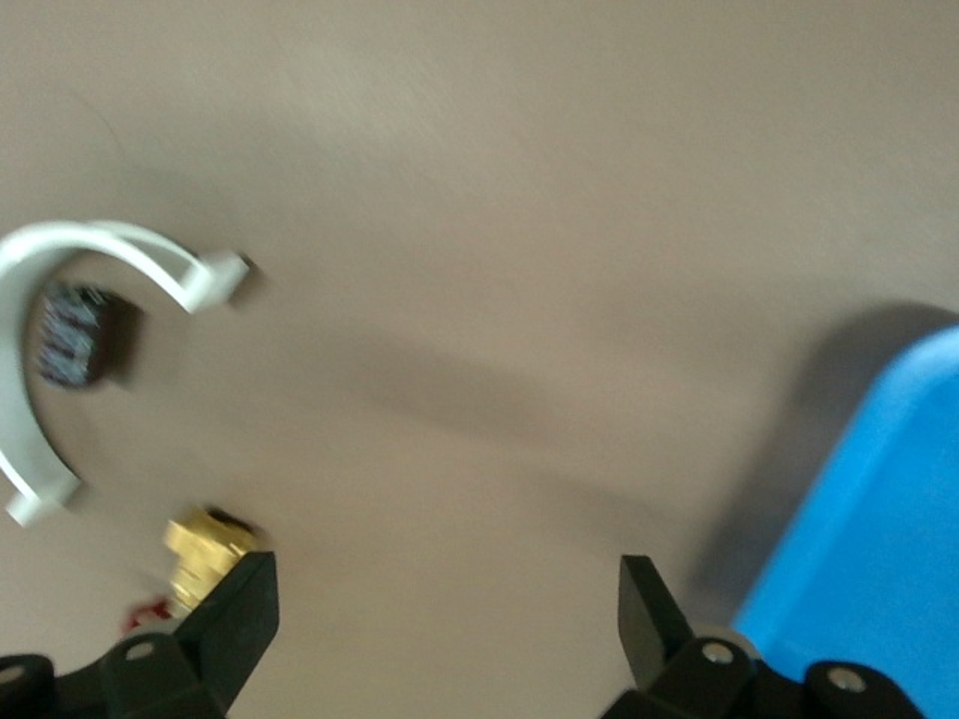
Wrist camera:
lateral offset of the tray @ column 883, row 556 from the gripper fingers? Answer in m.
Something like 0.176 m right.
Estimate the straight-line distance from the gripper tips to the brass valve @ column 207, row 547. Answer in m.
I estimate 0.181 m.
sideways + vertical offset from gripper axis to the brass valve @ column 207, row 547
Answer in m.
You'd move 0.128 m left and 0.040 m down.
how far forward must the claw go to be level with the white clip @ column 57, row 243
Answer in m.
That'd be 0.119 m.
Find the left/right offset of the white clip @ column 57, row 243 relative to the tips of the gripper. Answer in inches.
Around 7.6 in left.
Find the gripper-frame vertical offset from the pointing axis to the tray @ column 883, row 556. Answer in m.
The gripper should go 0.023 m down.
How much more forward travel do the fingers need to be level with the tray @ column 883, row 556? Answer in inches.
2.9 in more.
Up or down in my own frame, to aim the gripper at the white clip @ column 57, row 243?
Move the gripper up.
